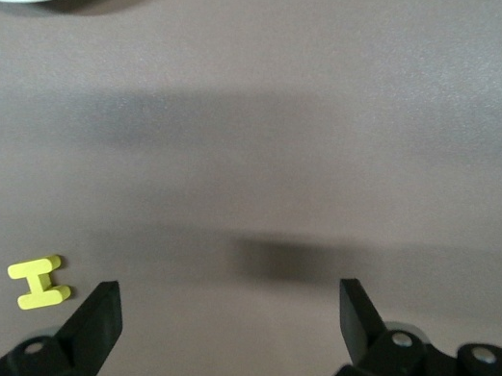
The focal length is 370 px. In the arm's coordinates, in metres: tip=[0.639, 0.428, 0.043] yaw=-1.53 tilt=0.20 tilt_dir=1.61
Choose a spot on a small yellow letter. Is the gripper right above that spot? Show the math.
Small yellow letter: pixel (44, 294)
Where the gripper would land: (250, 248)
Gap right in the picture ≈ -0.127 m
Gap up in the picture ≈ -0.035 m
Picture right, in the arm's axes = (cos(yaw), sin(yaw)) = (cos(-1.53), sin(-1.53)) = (0.041, -0.999)
Picture up, in the arm's axes = (-sin(yaw), cos(yaw)) = (0.999, 0.041)
Move = gap right * picture right + gap up * picture up = -0.127 * (0.041, -0.999) + (-0.035) * (0.999, 0.041) = (-0.040, 0.125) m
New position = tip + move = (0.639, 0.428) + (-0.040, 0.125) = (0.599, 0.553) m
Distance to move = sqrt((-0.040)^2 + 0.125^2) = 0.131 m
Lined up (within 0.02 m)? 0.131 >= 0.02, so no
